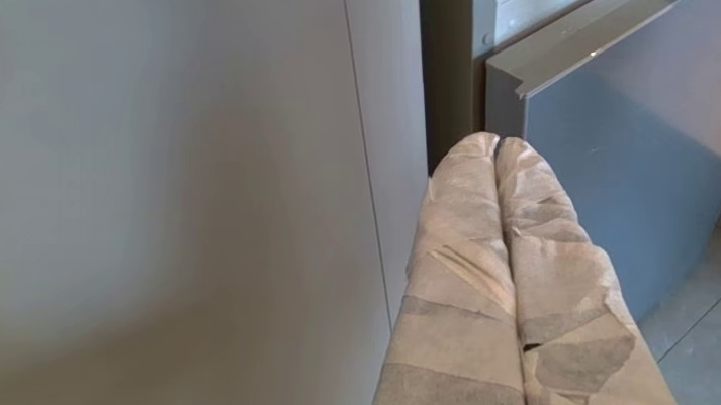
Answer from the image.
- Which is nearer to the camera, would you say: the surface at 199,250 or the surface at 632,193?
- The surface at 199,250 is nearer.
- Can you estimate how far the surface at 23,396 is from the surface at 199,250? A rough figure will do.
- ~14 cm
- Give the depth of the surface at 120,102 relative to the camera. A rough figure will do.
- Approximately 37 cm.
- Measure how far the surface at 239,373 and the surface at 120,102 are from each other. A rough figure will do.
- ~29 cm
- Which object has the greater depth, the surface at 239,373 or the surface at 23,396?
- The surface at 239,373 is more distant.
- What's the distance to the surface at 465,71 from the camera position? A rough figure will do.
- It's about 54 cm away.
- How far off is the surface at 465,71 from the surface at 632,193? A rough figure will do.
- Straight line: 35 cm.
- Check whether the distance from the camera to the surface at 111,197 exceeds 20 cm.
- yes
